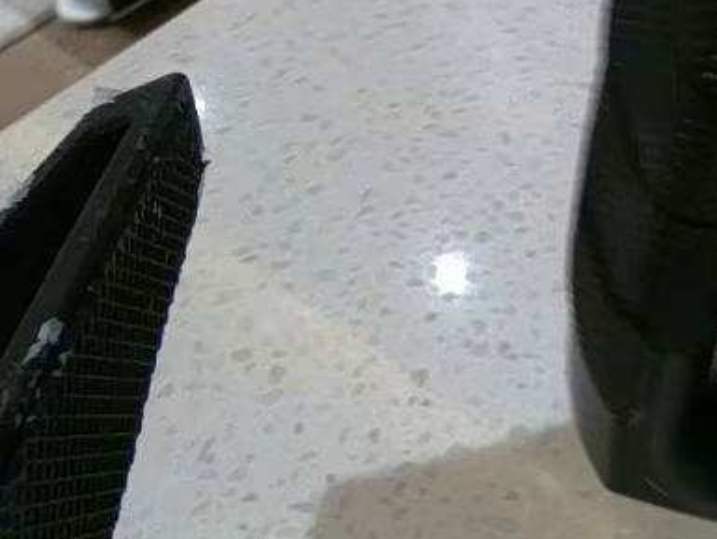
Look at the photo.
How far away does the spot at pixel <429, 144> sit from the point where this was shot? 12.0 in
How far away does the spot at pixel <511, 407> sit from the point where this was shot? 10.0 in
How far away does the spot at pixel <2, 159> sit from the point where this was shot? 12.6 in
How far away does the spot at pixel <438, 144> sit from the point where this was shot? 12.0 in
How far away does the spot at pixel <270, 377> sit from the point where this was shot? 10.5 in
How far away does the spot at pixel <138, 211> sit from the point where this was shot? 4.2 in
